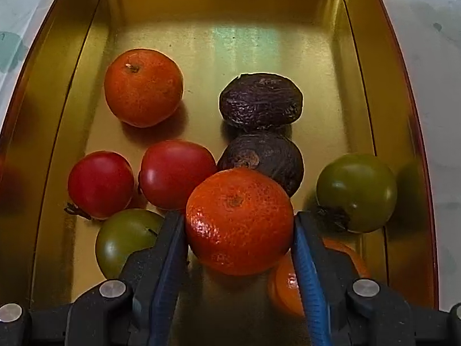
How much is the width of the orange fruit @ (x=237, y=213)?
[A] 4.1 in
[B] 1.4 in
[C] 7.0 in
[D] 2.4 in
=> [B]
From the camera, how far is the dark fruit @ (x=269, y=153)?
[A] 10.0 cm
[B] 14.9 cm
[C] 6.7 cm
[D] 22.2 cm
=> [B]
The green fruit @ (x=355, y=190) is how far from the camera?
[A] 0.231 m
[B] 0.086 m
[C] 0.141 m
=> [C]
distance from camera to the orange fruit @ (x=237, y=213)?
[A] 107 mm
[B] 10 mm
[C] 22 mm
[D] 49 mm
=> [A]
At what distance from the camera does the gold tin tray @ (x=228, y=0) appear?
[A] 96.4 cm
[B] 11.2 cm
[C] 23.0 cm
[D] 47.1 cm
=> [C]
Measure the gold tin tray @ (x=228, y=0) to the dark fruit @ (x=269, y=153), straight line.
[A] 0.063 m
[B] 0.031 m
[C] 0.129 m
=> [C]
